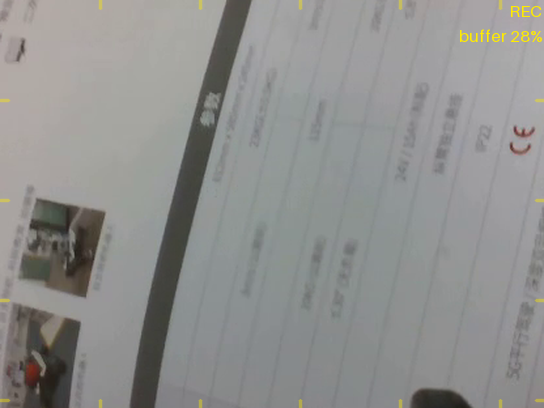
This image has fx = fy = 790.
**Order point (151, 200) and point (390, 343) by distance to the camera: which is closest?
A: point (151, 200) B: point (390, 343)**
B

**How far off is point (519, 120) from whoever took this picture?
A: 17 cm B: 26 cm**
A

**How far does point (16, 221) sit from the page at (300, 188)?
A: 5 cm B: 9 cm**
B

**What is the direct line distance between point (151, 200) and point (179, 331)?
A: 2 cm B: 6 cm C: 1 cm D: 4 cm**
D

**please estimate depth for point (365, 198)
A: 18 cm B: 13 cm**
A

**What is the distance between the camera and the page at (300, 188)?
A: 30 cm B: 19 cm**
B

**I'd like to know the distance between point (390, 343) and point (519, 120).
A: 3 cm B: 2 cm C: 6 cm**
C

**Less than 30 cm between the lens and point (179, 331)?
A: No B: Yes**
B

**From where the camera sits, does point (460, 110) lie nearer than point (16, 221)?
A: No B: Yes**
B

